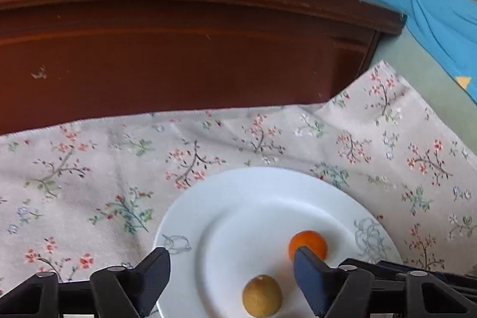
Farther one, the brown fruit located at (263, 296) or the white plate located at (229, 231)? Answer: the white plate
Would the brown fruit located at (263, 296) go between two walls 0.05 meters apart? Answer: yes
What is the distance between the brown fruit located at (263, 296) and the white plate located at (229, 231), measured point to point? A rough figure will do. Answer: 7 centimeters
